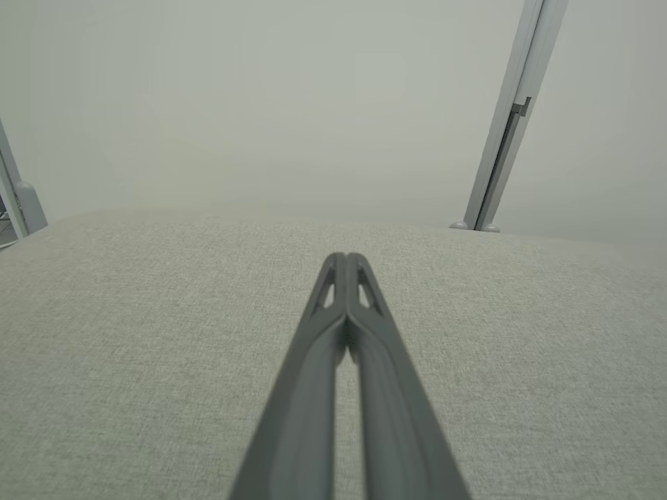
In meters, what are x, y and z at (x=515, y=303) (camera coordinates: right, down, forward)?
(0.158, 0.046, 0.287)

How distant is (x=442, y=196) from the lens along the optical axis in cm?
70.3

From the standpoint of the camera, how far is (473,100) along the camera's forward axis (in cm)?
59.8

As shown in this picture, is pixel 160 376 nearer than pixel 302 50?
Yes

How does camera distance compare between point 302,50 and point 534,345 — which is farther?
point 302,50

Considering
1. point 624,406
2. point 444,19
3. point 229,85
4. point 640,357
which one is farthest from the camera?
point 229,85

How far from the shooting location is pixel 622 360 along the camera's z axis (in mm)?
235

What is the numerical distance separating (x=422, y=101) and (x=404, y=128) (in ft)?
0.190

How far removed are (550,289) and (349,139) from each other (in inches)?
18.20

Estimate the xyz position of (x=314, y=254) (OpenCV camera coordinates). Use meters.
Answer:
(-0.019, 0.005, 0.349)

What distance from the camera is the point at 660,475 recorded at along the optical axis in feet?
0.563

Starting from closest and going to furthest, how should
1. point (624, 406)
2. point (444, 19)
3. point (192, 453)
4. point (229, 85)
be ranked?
point (192, 453), point (624, 406), point (444, 19), point (229, 85)

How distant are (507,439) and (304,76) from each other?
23.96 inches

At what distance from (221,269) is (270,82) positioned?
1.439ft

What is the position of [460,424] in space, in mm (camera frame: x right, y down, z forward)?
(73, 102, 195)

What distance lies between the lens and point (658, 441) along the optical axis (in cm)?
18.6

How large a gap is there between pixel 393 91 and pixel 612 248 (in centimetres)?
42.4

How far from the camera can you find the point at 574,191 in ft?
2.197

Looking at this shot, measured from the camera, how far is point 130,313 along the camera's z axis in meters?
0.267

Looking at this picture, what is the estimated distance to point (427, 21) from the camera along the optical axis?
54.1 centimetres

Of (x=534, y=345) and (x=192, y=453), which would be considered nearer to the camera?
(x=192, y=453)

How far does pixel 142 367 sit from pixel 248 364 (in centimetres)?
6.7

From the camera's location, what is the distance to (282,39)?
577mm
